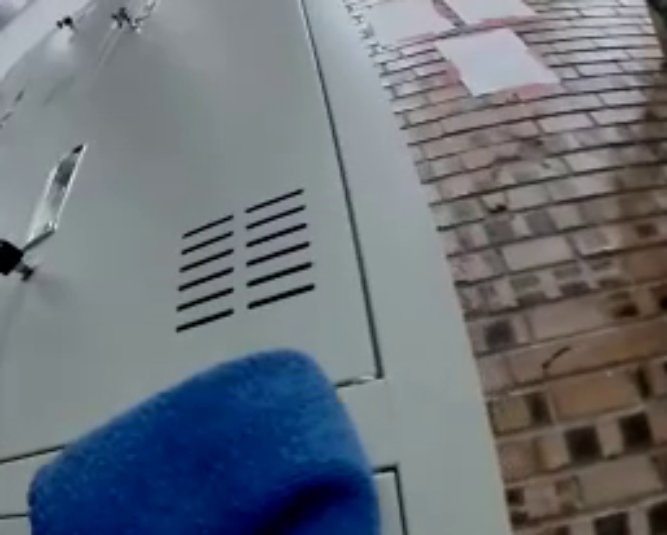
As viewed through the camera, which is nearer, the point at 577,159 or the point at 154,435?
the point at 154,435

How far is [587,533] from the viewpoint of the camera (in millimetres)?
374

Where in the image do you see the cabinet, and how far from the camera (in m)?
[240,258], 0.179 m

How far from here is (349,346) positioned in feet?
0.451

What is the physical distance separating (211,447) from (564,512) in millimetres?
531

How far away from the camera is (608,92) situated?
2.782 ft

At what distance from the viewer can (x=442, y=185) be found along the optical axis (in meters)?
0.786

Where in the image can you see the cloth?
(240, 492)

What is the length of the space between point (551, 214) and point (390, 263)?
64.7cm

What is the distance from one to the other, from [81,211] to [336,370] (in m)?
0.235

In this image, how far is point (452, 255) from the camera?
68.0 centimetres

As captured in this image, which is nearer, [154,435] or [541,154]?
[154,435]

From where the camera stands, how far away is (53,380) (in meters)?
0.177

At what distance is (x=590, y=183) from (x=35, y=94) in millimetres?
968

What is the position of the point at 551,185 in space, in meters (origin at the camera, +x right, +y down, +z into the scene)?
(0.402, -0.171, 0.717)

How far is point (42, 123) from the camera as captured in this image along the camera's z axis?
1.452ft

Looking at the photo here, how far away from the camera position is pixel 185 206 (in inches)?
8.54

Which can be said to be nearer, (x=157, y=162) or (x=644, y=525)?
(x=157, y=162)

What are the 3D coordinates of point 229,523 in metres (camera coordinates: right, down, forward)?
(-0.023, 0.054, 0.070)
